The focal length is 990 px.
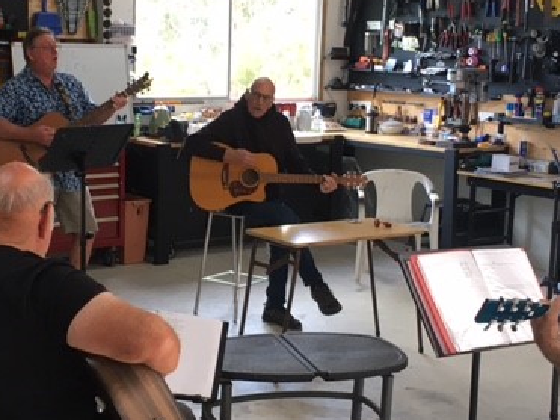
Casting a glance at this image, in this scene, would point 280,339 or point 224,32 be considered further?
point 224,32

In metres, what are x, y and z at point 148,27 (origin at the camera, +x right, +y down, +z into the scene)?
(-1.03, -1.42, 7.68)

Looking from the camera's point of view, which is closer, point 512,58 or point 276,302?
point 276,302

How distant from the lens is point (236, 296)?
5.73 metres

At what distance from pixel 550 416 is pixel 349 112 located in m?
4.69

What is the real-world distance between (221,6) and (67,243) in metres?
2.56

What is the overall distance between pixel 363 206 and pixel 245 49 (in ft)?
8.25

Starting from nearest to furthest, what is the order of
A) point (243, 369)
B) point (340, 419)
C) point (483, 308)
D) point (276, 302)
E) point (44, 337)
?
point (44, 337), point (483, 308), point (243, 369), point (340, 419), point (276, 302)

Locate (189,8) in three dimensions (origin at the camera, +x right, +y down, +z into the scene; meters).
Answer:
(-0.73, -1.61, 7.87)

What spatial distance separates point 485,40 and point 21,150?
374cm

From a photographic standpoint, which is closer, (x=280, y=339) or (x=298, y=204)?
(x=280, y=339)

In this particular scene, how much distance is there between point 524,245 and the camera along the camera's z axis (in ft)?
24.6

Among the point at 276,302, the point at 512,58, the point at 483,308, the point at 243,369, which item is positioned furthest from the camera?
the point at 512,58

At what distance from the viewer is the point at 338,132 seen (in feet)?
26.4

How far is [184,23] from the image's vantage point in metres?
7.87

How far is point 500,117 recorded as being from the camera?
7.33 metres

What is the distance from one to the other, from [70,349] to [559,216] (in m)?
4.41

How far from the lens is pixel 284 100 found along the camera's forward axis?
839 cm

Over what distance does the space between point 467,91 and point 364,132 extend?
1008mm

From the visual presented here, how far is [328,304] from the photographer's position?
5.57 meters

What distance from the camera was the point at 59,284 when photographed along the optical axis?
2.12 m

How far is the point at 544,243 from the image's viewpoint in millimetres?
7338

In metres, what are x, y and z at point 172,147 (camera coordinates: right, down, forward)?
(-0.75, -0.44, 6.91)
